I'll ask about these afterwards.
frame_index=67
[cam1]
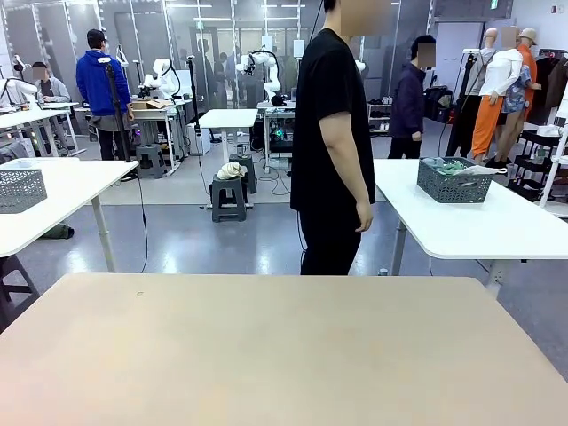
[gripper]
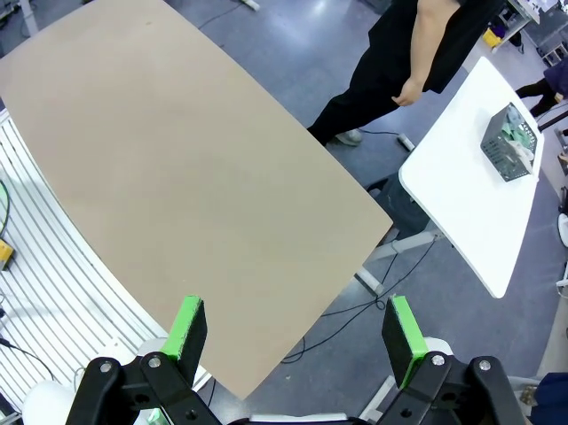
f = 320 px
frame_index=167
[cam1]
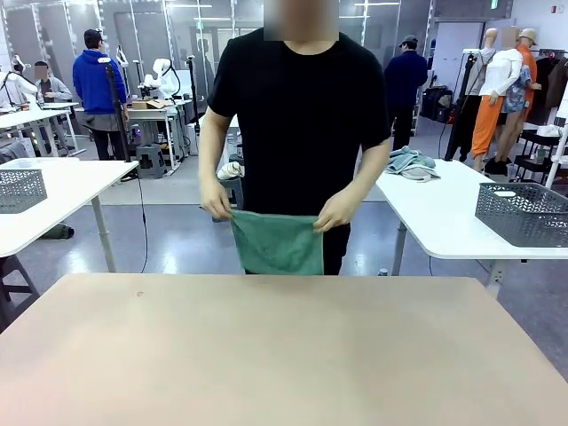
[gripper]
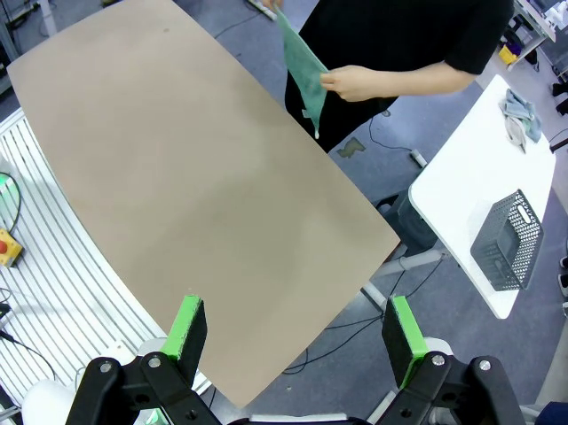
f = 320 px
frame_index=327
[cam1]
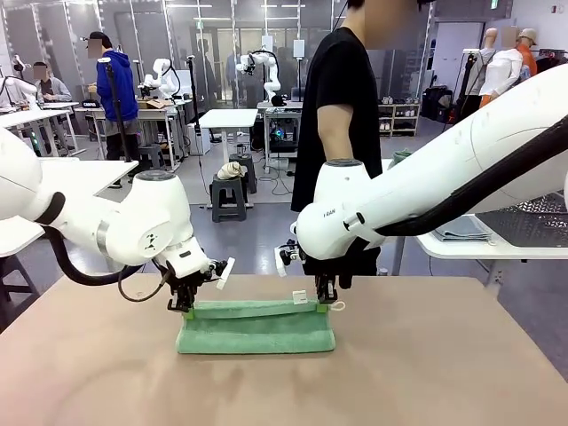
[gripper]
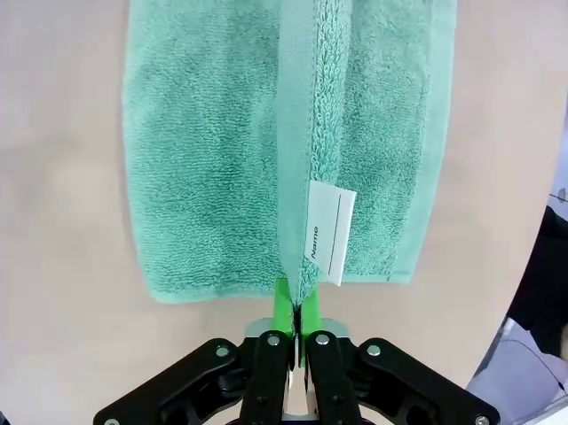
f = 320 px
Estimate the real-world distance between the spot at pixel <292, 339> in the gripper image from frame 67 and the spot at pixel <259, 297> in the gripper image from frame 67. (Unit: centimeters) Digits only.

12.1

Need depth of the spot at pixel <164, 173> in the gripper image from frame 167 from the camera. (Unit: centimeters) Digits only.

71.5

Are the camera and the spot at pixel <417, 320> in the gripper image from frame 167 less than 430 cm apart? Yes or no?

yes

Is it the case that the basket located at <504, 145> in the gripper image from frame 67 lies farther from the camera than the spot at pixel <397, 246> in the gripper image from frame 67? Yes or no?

no

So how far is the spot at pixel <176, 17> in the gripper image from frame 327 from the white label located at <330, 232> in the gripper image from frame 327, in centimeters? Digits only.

14.2

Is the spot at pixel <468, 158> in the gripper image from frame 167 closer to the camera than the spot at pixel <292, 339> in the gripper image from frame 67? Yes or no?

no

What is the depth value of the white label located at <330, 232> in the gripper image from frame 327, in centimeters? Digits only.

11.8

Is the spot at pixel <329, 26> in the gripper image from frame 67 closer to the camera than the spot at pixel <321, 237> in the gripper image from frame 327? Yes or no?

no

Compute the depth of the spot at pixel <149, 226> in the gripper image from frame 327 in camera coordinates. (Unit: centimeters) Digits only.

18.0

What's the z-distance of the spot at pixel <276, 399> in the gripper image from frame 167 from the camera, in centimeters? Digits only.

147.1

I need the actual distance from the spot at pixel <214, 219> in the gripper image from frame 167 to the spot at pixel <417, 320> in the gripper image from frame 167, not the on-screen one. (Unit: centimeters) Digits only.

158.1

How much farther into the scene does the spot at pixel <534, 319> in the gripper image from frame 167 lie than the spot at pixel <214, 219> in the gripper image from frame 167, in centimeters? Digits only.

141.4

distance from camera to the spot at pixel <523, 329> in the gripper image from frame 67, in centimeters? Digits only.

211.9

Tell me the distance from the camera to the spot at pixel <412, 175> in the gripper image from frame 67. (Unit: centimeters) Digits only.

93.4

